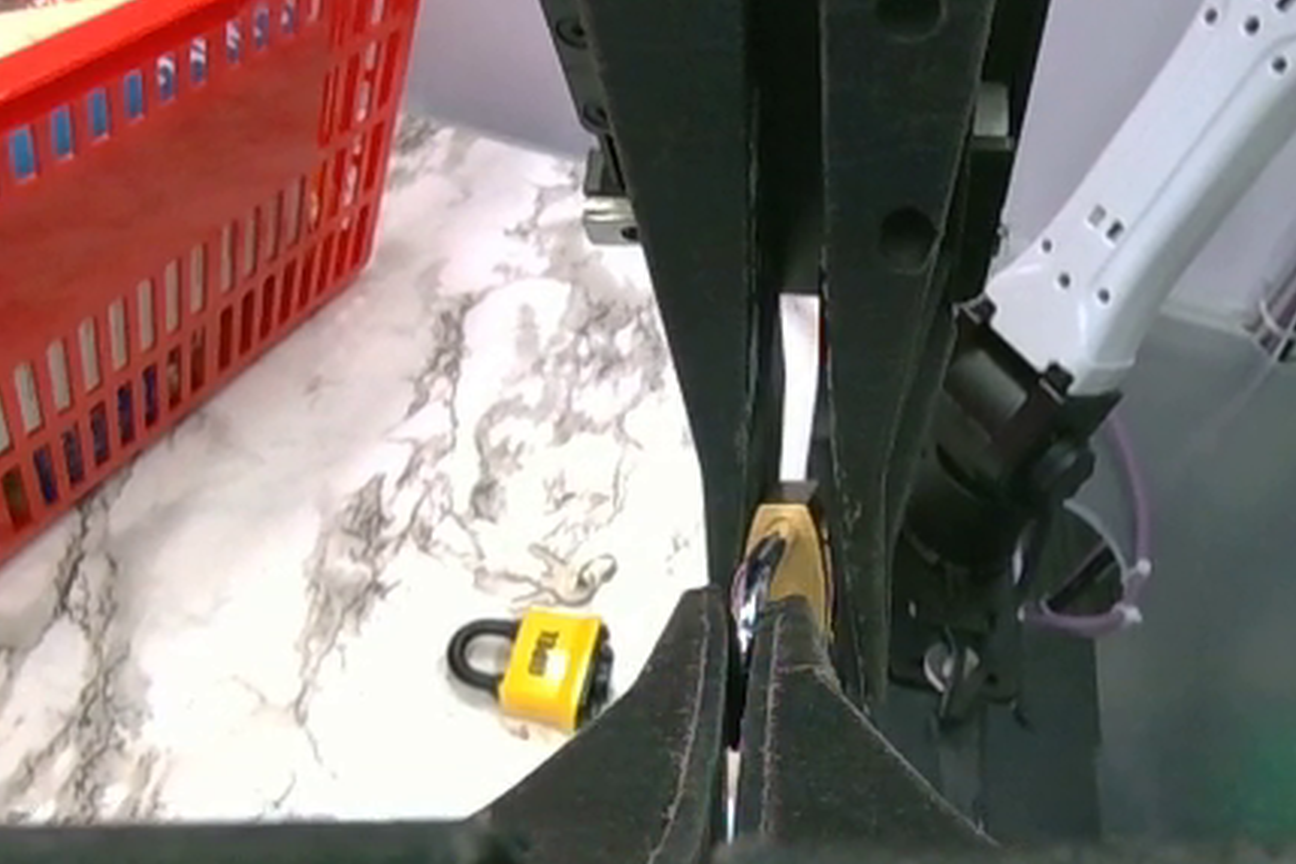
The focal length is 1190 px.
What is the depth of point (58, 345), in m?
0.438
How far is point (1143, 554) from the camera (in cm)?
67.1
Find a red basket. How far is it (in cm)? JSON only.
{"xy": [80, 234], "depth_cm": 41.2}
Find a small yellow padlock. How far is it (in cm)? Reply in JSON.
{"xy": [557, 681], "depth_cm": 49.0}
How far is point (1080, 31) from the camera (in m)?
0.733
